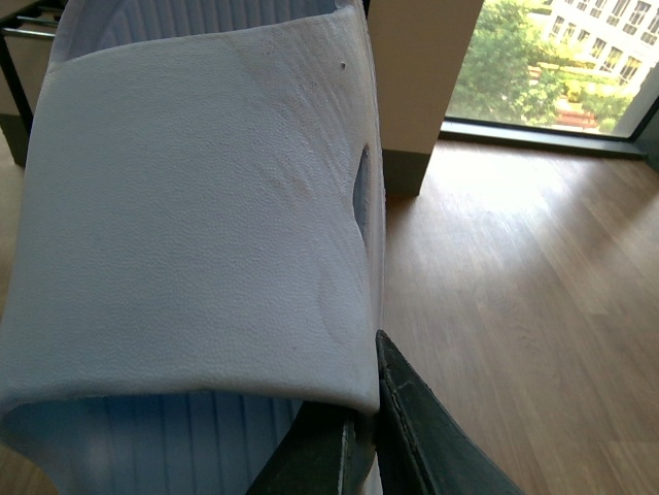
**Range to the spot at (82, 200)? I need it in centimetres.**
7.4 cm

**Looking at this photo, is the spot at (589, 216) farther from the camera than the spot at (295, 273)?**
Yes

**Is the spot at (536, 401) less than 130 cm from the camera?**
Yes

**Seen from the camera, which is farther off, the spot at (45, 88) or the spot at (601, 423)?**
The spot at (601, 423)

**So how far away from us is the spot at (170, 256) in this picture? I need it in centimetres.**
6.7 cm

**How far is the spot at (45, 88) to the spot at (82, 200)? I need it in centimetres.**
3.4 cm

